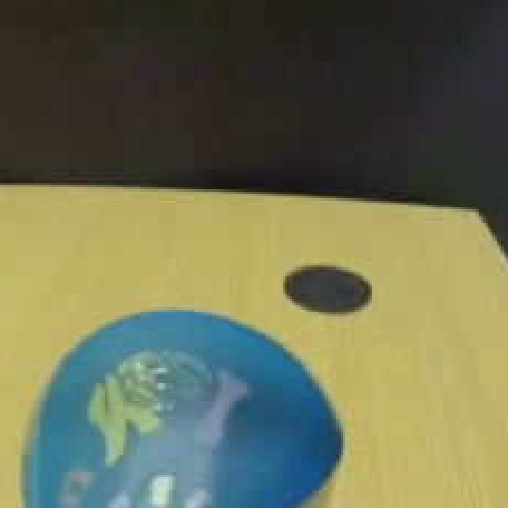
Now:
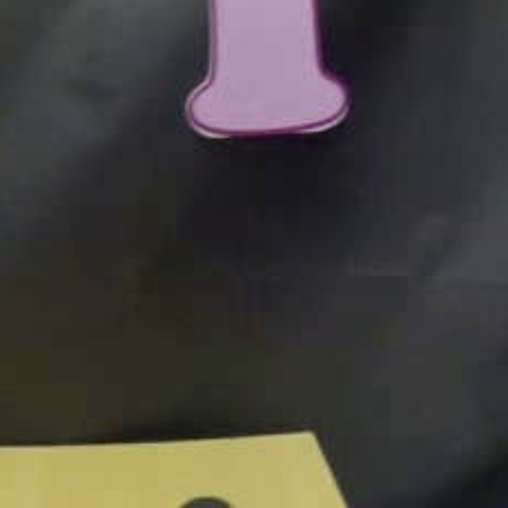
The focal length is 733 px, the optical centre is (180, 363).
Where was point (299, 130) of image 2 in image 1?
out of view
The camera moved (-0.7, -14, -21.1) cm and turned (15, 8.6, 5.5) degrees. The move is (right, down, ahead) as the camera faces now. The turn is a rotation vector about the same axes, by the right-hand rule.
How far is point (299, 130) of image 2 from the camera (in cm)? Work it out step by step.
In image 1: out of view, so can't triangulate
Depth by eye ≈ 71.2 cm
